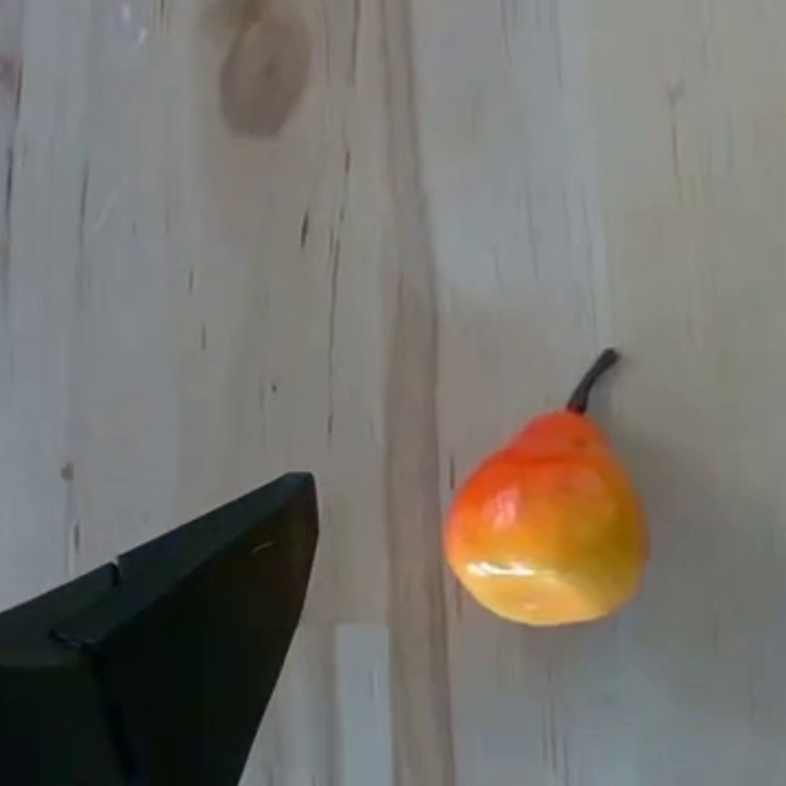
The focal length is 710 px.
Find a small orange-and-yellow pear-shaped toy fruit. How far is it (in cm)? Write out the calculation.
Pixel: (544, 531)
Opposite edges: (451, 509), (628, 480)
Size in the image = √((628 - 451)² + (509 - 480)²) = 179 px
Real size ≈ 2.8 cm
Distance from the camera = focal length · real size / size in the image = 710 · 2.8 / 179 = 11.1 cm
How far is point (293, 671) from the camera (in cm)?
12.4
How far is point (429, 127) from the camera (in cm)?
13.9
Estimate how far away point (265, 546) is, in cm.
8.9
